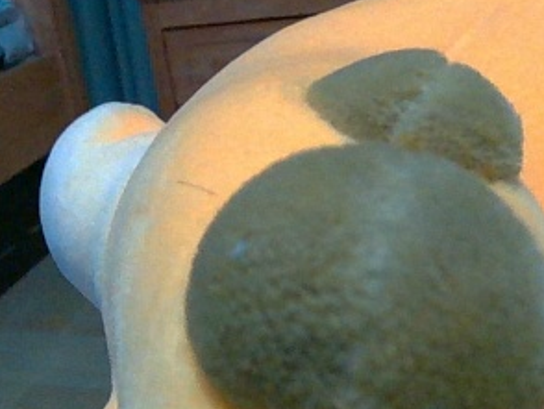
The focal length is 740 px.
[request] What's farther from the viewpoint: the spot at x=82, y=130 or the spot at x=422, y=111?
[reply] The spot at x=82, y=130, by depth.
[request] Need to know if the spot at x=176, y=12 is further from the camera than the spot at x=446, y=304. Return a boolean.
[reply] True
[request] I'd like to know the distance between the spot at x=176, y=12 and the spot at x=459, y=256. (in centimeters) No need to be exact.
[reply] Looks like 108 centimeters.
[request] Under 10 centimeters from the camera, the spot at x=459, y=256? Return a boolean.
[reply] True
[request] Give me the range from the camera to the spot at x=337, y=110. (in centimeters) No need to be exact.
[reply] It's 8 centimeters away.
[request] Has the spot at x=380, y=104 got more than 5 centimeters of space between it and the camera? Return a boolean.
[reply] True
